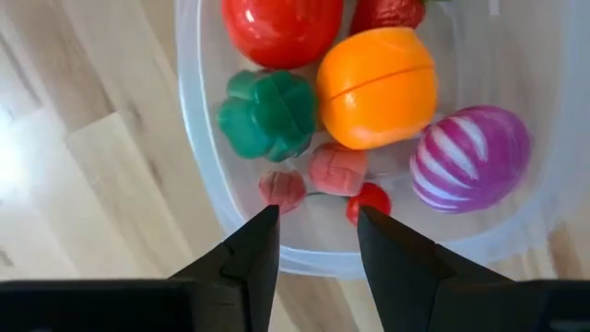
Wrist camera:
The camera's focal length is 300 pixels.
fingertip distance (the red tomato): 76 mm
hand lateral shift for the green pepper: left: 21 mm
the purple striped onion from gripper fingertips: 68 mm
